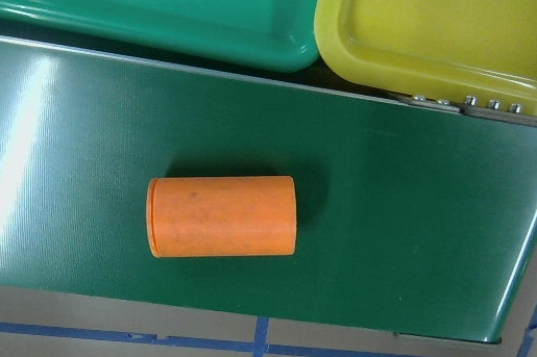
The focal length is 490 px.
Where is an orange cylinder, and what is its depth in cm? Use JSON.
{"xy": [197, 217], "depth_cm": 26.2}
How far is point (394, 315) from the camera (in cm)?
32.9
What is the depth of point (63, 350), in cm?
41.7
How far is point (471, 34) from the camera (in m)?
0.33
